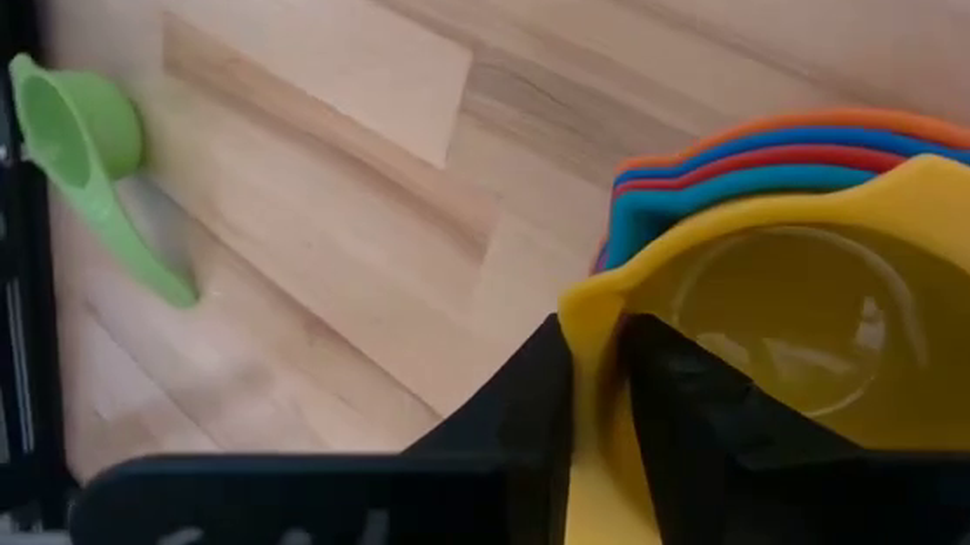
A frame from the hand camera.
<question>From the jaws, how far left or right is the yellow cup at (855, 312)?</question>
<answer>My estimate is 0.053m to the right.</answer>
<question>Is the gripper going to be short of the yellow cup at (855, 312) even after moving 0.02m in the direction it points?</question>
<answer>Nope</answer>
